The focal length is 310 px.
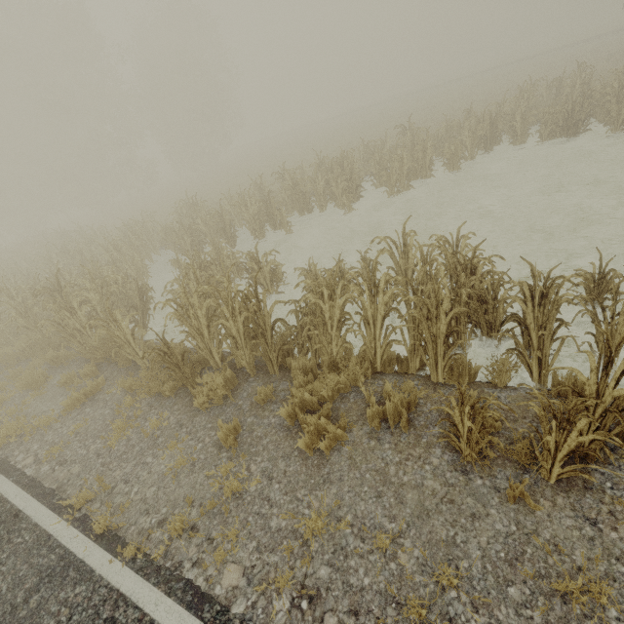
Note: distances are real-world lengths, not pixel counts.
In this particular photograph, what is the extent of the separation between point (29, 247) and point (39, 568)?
22.8 meters

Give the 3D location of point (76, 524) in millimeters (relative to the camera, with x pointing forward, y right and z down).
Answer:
(3988, -3010, 2711)

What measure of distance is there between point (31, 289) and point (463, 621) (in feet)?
43.9

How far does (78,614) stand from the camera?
309 cm

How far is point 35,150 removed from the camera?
1293 inches

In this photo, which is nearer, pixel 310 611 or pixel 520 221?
pixel 310 611

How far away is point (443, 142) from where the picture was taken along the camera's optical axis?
14203 mm

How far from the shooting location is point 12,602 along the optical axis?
336 centimetres

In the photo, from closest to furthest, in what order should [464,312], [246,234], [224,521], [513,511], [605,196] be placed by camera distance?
[513,511], [224,521], [464,312], [605,196], [246,234]

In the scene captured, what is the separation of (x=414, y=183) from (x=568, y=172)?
16.7 feet

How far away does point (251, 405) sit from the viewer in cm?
497

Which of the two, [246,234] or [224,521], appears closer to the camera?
[224,521]

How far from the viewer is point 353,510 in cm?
330

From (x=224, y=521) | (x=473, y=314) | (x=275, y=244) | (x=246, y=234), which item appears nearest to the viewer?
(x=224, y=521)

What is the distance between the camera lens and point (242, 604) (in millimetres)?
2904

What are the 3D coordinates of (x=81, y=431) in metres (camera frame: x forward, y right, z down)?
(5.66, -4.18, 2.17)

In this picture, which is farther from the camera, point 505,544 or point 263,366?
point 263,366

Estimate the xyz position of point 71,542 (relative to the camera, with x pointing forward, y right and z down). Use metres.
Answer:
(3.76, -2.90, 2.78)

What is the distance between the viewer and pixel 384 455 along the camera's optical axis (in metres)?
3.68

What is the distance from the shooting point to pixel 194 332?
18.4 ft

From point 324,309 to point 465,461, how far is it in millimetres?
2790
